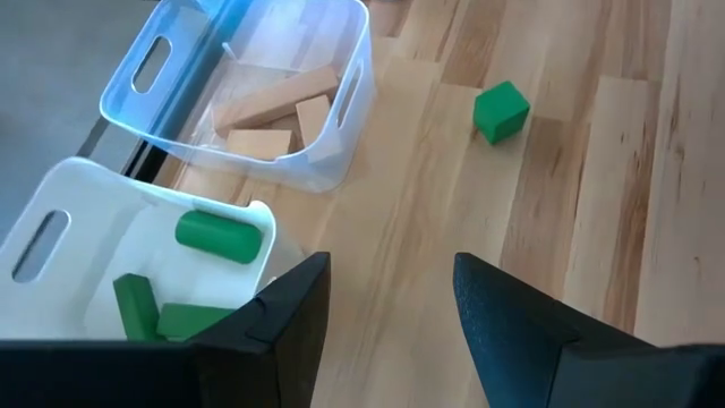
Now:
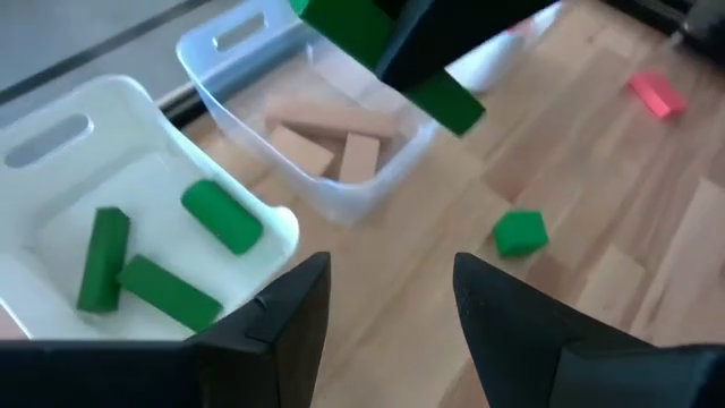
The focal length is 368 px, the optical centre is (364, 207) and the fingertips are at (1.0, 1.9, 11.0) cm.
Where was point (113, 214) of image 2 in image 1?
[129, 280]
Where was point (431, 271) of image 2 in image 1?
[430, 190]
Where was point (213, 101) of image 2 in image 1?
[165, 142]
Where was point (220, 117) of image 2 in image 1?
[180, 152]
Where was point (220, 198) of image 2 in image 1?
[208, 221]
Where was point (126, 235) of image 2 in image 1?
[151, 292]
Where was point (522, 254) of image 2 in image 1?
[513, 132]
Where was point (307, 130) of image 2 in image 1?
[258, 122]
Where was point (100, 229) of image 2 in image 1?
[123, 298]
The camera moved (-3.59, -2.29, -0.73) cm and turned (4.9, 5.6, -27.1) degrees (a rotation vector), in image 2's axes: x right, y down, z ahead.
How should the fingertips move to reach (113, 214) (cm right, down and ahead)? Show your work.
In image 1: (129, 280)
Lens distortion: small
Corrected for the turn = (129, 280) rotated by (-4.9, -5.6, 27.1) degrees = (58, 184)
Disparity in x = 58 - 113 = -55 px
Pixels from centre = 58 - 364 = -306 px
Depth = (focal length × move right - pixels from centre × move ahead) / disparity = (368 × (-3.59) - (-306) × (-0.73)) / (-55) = (-1321.12 - 223.38) / (-55) = -1544.5 / (-55) = 28.1 cm
Right of the camera ≈ -19.4 cm
Down from the camera ≈ 0.5 cm
Offset = (right, down, depth) - fingertips = (-19.4, 0.5, 28.1) - (1.0, 1.9, 11.0) = (-20.4, -1.4, 17.1) cm
Would the fingertips close on that exact spot? no
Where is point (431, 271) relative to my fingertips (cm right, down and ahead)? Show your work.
In image 1: (430, 190)
Lens distortion: small
Corrected for the turn = (430, 190) rotated by (-4.9, -5.6, 27.1) degrees = (388, 244)
Disparity in x = 388 - 431 = -43 px
Pixels from centre = 388 - 364 = 24 px
Depth = (focal length × move right - pixels from centre × move ahead) / disparity = (368 × (-3.59) - 24 × (-0.73)) / (-43) = (-1321.12 - (-17.52)) / (-43) = -1303.6 / (-43) = 30.3 cm
Right of the camera = (x - centre x) × depth / focal length = (431 - 364) × 30.3 / 368 = 5.5 cm
Down from the camera = (y - centre y) × depth / focal length = (271 - 207) × 30.3 / 368 = 5.3 cm
Offset = (right, down, depth) - fingertips = (5.5, 5.3, 30.3) - (1.0, 1.9, 11.0) = (4.5, 3.4, 19.3) cm
Would the fingertips close on that exact spot? no
